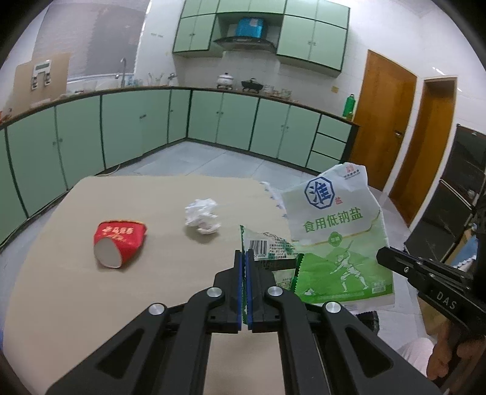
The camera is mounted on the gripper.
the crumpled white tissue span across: 53 mm
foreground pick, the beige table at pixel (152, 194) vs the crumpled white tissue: The crumpled white tissue
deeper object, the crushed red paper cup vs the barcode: The crushed red paper cup
